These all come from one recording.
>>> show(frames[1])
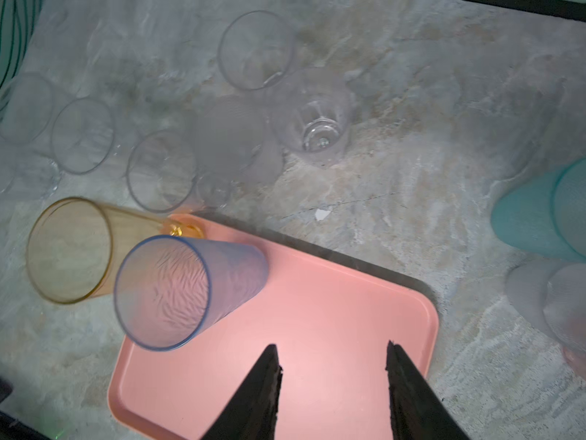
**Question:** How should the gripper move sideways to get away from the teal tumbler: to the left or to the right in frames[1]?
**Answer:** left

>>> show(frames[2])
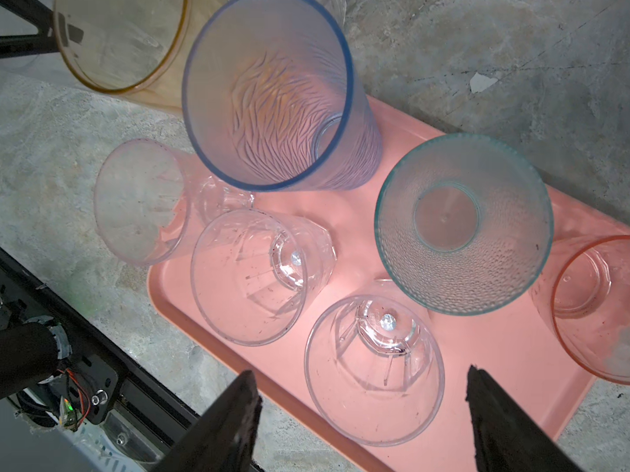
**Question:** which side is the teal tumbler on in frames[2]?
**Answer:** right

